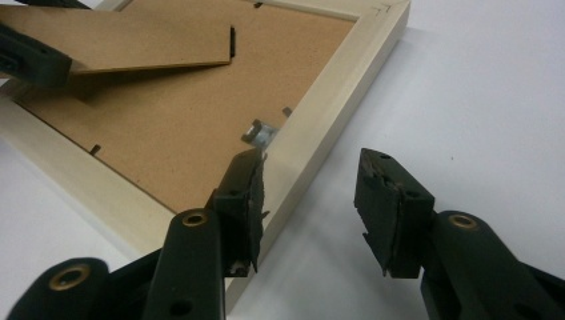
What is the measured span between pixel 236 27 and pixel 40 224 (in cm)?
17.9

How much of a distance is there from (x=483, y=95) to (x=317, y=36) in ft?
0.338

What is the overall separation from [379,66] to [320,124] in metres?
0.062

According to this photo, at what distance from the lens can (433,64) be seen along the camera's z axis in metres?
0.180

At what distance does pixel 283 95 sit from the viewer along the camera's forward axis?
0.168m

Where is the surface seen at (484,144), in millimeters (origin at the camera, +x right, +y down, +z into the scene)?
(103, -8, 146)

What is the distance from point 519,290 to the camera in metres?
0.048

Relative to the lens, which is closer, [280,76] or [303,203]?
[303,203]

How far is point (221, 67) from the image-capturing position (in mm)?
191

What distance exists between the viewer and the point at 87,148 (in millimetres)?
174

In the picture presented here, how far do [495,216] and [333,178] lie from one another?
0.073 meters

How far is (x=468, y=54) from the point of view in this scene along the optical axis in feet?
0.588

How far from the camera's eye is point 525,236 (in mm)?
121

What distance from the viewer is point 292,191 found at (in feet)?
0.442

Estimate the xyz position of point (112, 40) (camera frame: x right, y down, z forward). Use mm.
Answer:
(-111, -78, 188)

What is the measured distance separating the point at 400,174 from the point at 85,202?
14.7cm

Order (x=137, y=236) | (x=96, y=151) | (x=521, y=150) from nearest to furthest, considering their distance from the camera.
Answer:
(x=137, y=236)
(x=521, y=150)
(x=96, y=151)

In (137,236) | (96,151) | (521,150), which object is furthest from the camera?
(96,151)

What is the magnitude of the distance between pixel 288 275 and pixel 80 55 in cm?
17.7

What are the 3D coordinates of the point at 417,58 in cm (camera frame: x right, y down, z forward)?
(8.7, -6.5, 18.6)

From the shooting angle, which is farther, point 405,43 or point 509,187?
point 405,43

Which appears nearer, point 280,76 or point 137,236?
point 137,236

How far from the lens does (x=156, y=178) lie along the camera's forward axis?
0.149 m
